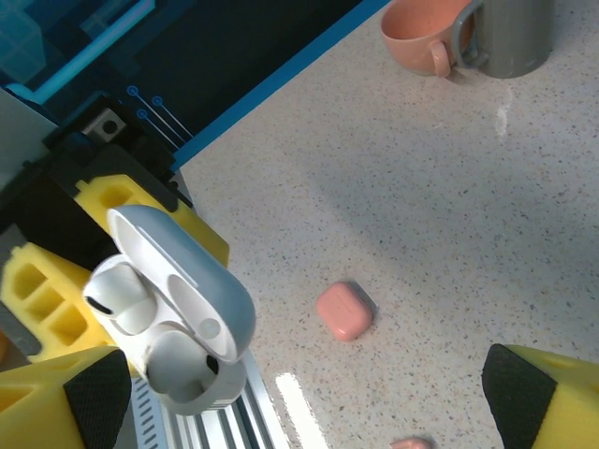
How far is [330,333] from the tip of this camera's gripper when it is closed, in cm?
30.1

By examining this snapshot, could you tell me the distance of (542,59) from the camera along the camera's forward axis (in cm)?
42.5

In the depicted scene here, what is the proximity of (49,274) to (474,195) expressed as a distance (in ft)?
1.247

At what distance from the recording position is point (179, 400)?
0.337 ft

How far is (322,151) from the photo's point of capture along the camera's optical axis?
525mm

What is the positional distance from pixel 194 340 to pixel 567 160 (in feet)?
1.331

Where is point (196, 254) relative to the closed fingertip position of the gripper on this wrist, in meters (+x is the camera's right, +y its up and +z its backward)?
(-0.029, 0.028, -0.003)

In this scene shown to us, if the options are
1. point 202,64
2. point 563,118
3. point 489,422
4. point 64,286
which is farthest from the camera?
point 202,64

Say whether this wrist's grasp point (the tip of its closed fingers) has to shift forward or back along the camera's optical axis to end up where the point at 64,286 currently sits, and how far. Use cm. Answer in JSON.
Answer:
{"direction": "forward", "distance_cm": 2.9}

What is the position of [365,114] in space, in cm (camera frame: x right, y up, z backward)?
(9.2, 16.2, -52.2)

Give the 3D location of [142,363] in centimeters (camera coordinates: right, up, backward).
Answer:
(-4.4, -3.8, -10.2)

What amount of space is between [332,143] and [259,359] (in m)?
0.305

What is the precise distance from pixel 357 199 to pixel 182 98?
1.352 feet

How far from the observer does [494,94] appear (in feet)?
1.441

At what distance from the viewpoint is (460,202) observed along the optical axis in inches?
15.36

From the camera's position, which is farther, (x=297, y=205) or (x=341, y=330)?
(x=297, y=205)

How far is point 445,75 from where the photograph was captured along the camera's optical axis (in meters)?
0.440

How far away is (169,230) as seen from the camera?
3.95 inches

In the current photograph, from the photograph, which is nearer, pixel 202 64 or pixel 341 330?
pixel 341 330

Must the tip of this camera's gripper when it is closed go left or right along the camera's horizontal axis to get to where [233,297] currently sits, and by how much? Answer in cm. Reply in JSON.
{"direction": "left", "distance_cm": 1.8}

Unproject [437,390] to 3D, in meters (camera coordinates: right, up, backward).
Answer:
(0.118, -0.140, -0.314)

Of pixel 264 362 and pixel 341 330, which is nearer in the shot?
pixel 341 330

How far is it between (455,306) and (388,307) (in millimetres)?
63

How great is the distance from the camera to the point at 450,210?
39.1cm

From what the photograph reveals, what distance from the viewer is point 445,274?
1.180 feet

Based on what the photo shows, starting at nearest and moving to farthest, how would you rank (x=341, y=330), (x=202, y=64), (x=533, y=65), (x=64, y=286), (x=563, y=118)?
(x=64, y=286), (x=341, y=330), (x=563, y=118), (x=533, y=65), (x=202, y=64)

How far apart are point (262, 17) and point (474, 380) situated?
2.094 feet
